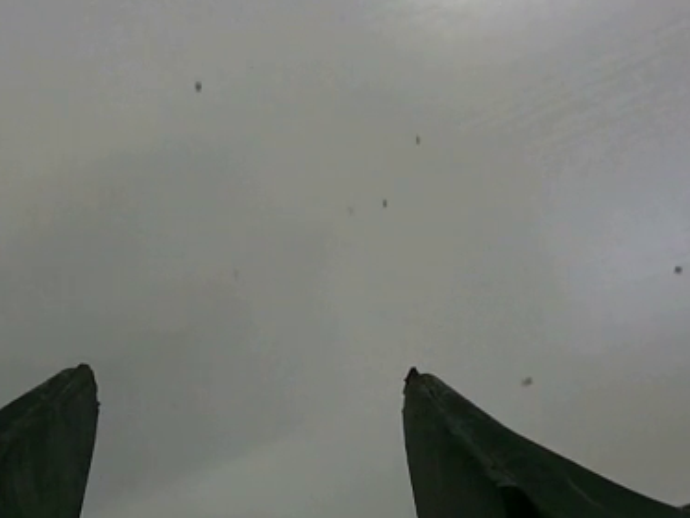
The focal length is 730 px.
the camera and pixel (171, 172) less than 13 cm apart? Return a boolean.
False
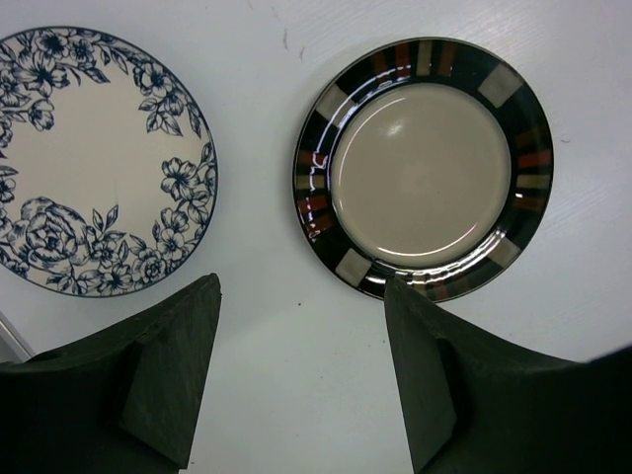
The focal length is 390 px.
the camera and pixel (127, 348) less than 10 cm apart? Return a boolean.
True
